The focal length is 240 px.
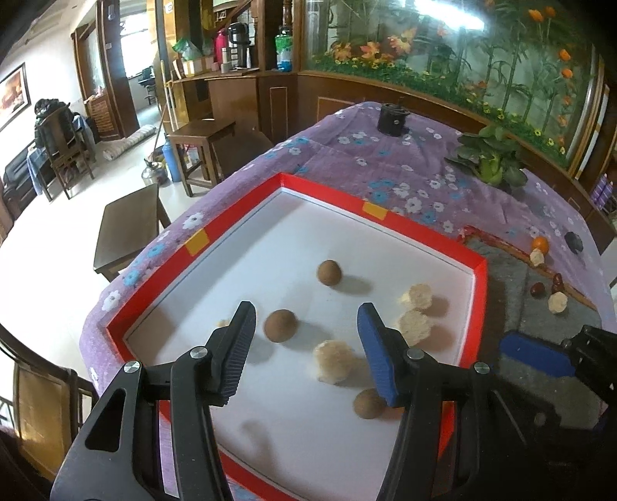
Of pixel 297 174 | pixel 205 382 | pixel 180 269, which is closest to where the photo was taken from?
pixel 205 382

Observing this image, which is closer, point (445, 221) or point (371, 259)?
point (371, 259)

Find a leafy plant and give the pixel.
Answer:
(489,158)

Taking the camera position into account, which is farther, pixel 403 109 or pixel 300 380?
pixel 403 109

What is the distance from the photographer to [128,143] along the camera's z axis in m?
2.111

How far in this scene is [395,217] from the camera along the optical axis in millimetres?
232

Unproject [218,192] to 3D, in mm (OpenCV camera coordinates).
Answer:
(-112, -76, 285)

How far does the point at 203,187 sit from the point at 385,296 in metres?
1.584

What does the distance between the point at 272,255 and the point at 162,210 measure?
32.16 inches

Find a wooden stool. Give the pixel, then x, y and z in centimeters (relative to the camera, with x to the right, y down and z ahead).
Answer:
[127,227], at (-59.1, -8.1, 62.1)

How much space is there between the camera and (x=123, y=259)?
55.3cm

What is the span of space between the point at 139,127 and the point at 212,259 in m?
3.645

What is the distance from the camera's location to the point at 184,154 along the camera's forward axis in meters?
1.568

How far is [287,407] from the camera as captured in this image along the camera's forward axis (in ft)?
0.452

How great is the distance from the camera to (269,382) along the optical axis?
14.9 cm

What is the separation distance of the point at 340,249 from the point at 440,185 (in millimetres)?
230

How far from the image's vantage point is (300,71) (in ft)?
3.624

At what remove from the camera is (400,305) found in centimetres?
19.1

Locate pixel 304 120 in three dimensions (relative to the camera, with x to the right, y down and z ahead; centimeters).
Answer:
(-1.0, -83.4, 134.1)

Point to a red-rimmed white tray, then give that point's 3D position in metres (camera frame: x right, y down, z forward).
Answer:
(480, 269), at (0.178, 0.019, 0.195)
